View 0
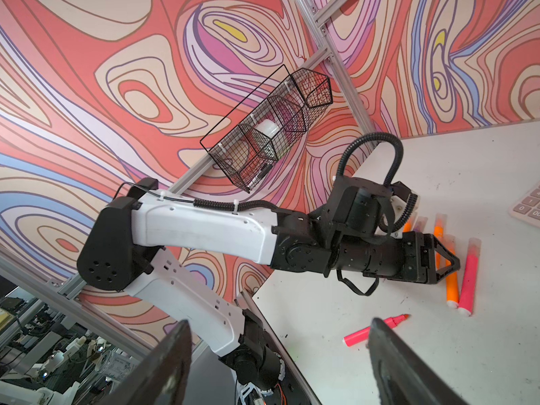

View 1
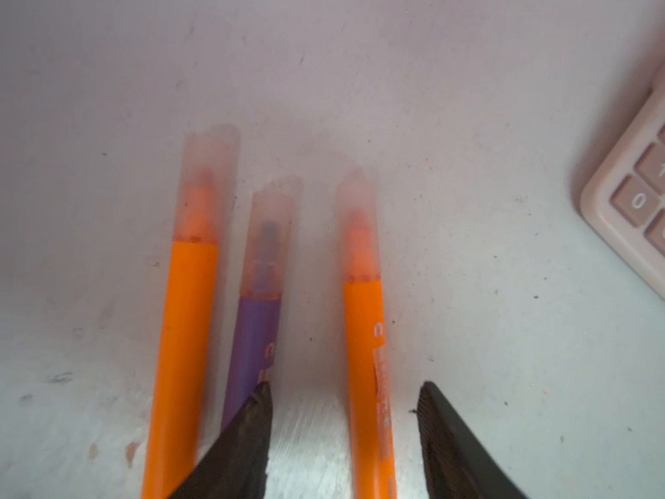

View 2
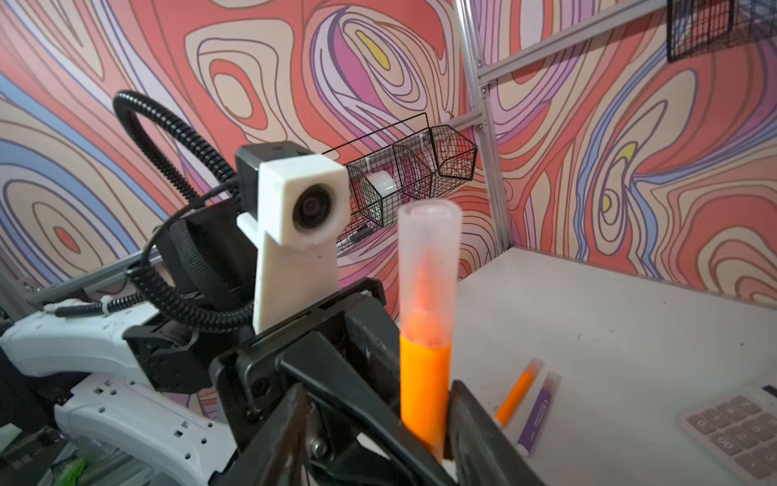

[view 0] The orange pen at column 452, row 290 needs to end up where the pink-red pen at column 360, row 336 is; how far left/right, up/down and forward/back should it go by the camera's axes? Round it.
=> 13 centimetres left / 9 centimetres down / 4 centimetres forward
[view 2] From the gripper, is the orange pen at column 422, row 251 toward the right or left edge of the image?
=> right
